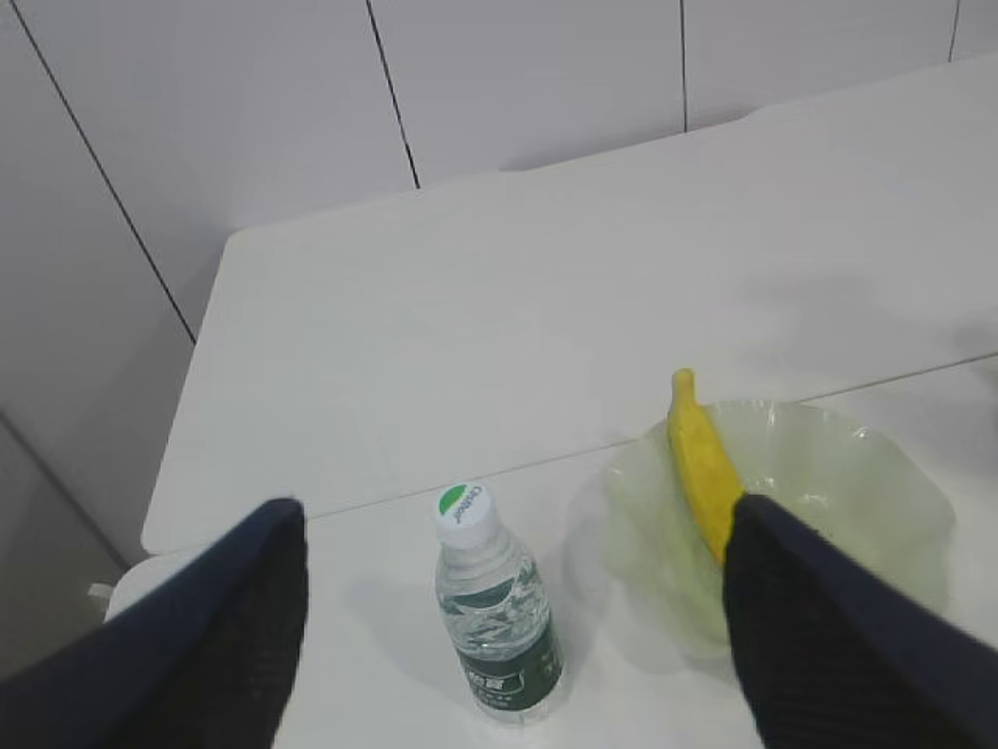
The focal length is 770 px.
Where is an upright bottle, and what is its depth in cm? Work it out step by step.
Pixel: (496, 606)
Edge pixels: (441, 618), (542, 580)
Size in pixels = sqrt((542 - 441)**2 + (618 - 580)**2) = 108 px
True size ~ 5.9 cm
Distance = focal length * true size / size in pixels = 770 * 5.9 / 108 = 42.1 cm
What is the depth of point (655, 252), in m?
0.876
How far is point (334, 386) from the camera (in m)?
0.783
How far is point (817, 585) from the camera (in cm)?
8.9
